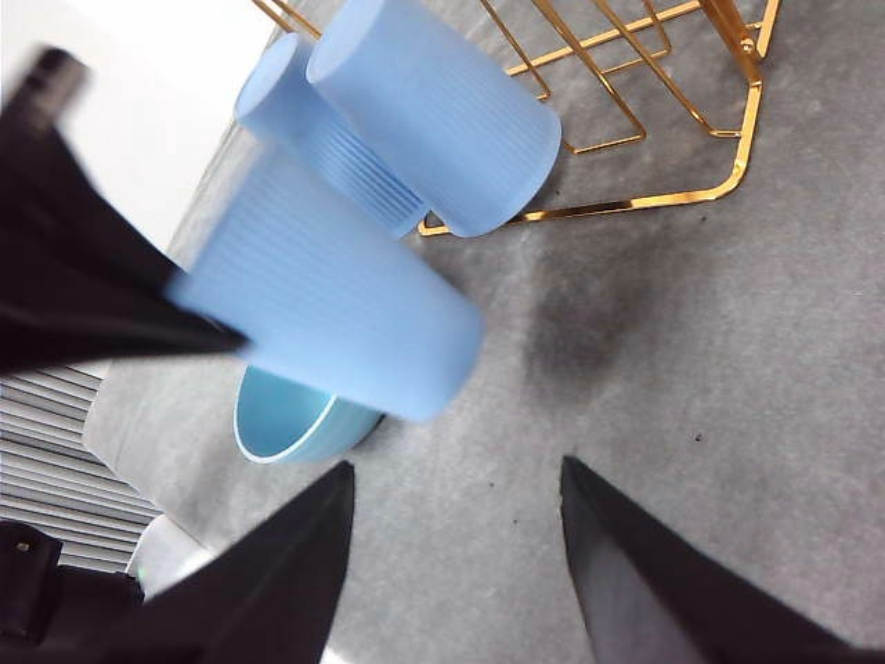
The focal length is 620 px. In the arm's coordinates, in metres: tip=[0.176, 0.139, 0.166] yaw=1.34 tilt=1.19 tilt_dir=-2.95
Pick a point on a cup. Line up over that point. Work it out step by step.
Cup: at (325, 298)
Going straight down, the gripper lands at: (769, 611)
Error right in the picture ≈ -0.057 m
Error up in the picture ≈ 0.077 m
Picture right, in the arm's axes = (cos(yaw), sin(yaw)) = (cos(1.34), sin(1.34)) = (0.229, 0.973)
Picture up, in the arm's axes = (-sin(yaw), cos(yaw)) = (-0.973, 0.229)
Move = error right × picture right + error up × picture up = -0.057 × (0.229, 0.973) + 0.077 × (-0.973, 0.229) = (-0.088, -0.038) m
Goal = tip + move = (0.176, 0.139) + (-0.088, -0.038) = (0.088, 0.101) m
Length of the move = √((-0.088)² + (-0.038)²) = 0.096 m
Lined up to begin with (within 0.02 m)? 0.096 ≥ 0.02, so no
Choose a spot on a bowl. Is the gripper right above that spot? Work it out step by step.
Bowl: at (282, 422)
Going straight down, the gripper lands at: (769, 611)
Error right in the picture ≈ -0.259 m
Error up in the picture ≈ 0.147 m
Picture right, in the arm's axes = (cos(yaw), sin(yaw)) = (cos(1.34), sin(1.34)) = (0.229, 0.973)
Picture up, in the arm's axes = (-sin(yaw), cos(yaw)) = (-0.973, 0.229)
Move = error right × picture right + error up × picture up = -0.259 × (0.229, 0.973) + 0.147 × (-0.973, 0.229) = (-0.202, -0.218) m
Goal = tip + move = (0.176, 0.139) + (-0.202, -0.218) = (-0.026, -0.079) m
Length of the move = √((-0.202)² + (-0.218)²) = 0.297 m
Lined up (within 0.02 m)? 0.297 ≥ 0.02, so no
